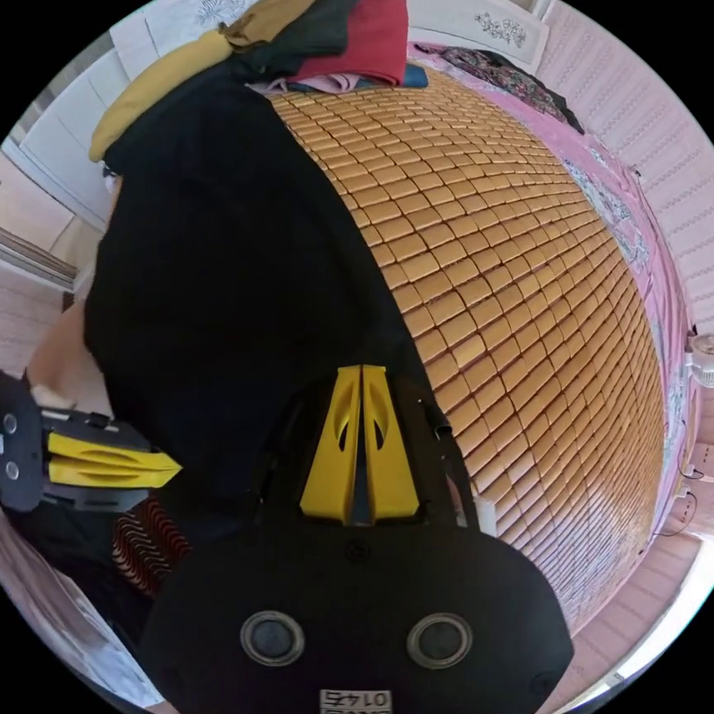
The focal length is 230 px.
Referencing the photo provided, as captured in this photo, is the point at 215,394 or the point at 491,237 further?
the point at 491,237

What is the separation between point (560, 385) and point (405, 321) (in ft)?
0.685

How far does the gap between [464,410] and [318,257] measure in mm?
191

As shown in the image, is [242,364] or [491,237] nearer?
[242,364]

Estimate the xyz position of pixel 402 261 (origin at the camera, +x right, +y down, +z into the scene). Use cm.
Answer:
(4.3, -9.1, 21.1)

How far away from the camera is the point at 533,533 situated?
0.186 m

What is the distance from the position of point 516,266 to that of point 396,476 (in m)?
0.274

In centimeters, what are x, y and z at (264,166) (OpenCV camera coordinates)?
(-10.5, -21.7, 20.3)

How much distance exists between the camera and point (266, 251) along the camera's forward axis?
19.0 centimetres

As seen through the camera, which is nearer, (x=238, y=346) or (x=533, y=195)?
(x=238, y=346)

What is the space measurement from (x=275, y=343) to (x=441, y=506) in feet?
0.539

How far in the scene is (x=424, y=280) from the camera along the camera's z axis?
210 mm

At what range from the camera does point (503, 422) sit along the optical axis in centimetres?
20.2

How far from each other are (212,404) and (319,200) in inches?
8.44

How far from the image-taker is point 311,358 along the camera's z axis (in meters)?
0.184

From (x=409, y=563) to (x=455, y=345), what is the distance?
19.3cm

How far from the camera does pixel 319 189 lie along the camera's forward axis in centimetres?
20.7

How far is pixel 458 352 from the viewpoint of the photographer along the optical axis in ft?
0.671

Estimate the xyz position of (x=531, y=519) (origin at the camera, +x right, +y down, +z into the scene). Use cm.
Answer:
(20.8, 19.1, 18.9)

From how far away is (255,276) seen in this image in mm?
186

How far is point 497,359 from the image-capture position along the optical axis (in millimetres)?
209
